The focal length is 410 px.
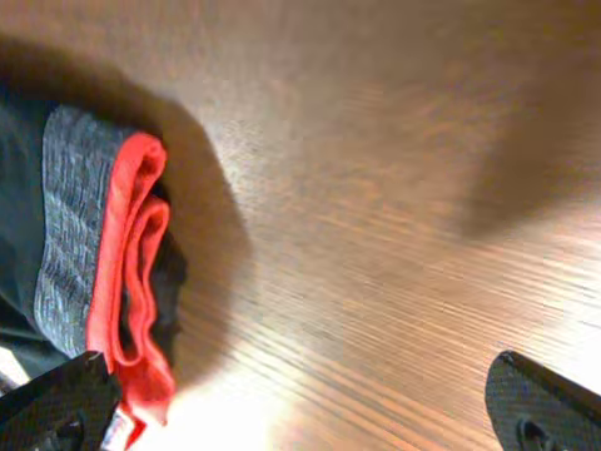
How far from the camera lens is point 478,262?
0.12m

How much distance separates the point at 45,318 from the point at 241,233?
4.18 inches

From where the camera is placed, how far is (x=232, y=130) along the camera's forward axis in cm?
14.0

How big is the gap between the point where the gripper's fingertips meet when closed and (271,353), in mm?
100

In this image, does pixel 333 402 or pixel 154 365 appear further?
pixel 154 365

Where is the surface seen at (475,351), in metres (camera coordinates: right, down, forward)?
(0.056, 0.040, 0.130)

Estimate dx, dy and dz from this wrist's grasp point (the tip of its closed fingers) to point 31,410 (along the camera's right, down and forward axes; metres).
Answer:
(-0.045, -0.003, -0.027)

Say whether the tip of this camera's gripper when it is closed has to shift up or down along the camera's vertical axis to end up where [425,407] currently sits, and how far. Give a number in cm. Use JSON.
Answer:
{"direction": "down", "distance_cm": 3.5}

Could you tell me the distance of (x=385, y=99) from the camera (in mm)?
107

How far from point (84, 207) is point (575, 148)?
16.2cm

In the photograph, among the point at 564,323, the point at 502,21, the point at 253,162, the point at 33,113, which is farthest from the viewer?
the point at 33,113

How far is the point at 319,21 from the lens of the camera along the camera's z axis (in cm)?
10.7

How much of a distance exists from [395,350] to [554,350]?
2.01 inches

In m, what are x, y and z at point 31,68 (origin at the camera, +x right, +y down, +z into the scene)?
(-0.124, -0.073, 0.185)

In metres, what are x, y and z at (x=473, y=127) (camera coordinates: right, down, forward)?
(0.043, -0.024, 0.099)

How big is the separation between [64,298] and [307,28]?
0.15 m

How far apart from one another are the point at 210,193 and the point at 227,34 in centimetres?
6.0

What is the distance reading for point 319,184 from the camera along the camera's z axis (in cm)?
13.1

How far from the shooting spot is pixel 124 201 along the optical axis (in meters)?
0.15

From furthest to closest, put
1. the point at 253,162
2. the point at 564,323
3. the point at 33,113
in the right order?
the point at 33,113 → the point at 253,162 → the point at 564,323

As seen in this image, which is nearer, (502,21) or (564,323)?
(502,21)

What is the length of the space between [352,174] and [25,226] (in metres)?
0.15

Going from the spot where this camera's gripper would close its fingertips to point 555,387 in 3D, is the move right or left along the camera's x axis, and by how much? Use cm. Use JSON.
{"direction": "right", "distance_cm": 4.7}

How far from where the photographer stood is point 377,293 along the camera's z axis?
140 millimetres

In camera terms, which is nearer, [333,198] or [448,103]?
[448,103]

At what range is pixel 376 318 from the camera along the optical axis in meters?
0.15

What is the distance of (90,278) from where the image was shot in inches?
6.54
